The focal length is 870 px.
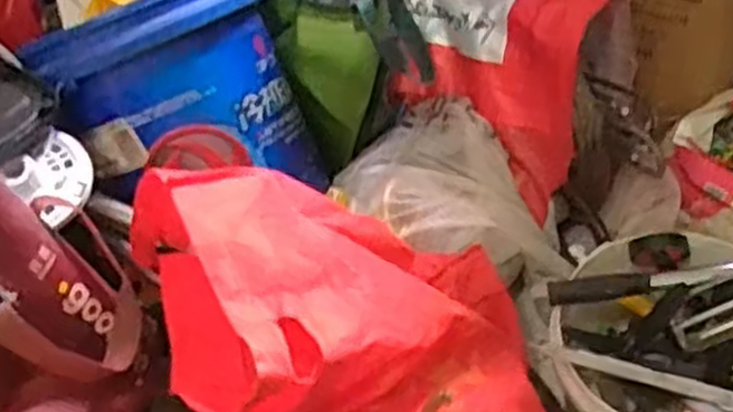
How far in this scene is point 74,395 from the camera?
75.2 cm

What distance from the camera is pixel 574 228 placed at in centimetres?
103.0

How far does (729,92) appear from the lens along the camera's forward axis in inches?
37.80

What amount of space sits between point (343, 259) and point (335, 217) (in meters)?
0.099

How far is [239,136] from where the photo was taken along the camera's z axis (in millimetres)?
906

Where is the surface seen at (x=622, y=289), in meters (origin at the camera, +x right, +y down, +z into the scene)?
(0.236, 0.077, 0.777)

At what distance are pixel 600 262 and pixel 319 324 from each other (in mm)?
344

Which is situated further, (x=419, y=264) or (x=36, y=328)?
(x=419, y=264)

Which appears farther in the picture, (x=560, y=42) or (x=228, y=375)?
(x=560, y=42)

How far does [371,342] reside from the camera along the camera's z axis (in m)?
0.641

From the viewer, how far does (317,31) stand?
0.925 m

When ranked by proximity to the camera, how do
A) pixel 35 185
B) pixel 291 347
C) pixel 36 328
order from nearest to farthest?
pixel 291 347, pixel 36 328, pixel 35 185

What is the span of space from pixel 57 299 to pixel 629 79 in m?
0.617

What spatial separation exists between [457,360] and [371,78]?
340 mm

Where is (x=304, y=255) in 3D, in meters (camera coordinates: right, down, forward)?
(-0.047, 0.039, 0.687)

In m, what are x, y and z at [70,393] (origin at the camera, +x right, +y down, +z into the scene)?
(-0.243, 0.157, 0.750)

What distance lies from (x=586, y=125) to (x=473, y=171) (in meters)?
0.132

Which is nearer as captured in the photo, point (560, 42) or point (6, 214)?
point (6, 214)

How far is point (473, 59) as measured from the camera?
3.230ft

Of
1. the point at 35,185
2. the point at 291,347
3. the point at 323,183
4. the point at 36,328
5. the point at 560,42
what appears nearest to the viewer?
the point at 291,347

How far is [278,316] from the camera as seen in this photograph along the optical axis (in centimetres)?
65.9

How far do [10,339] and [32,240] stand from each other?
74 millimetres

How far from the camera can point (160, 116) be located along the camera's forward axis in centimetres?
88.9
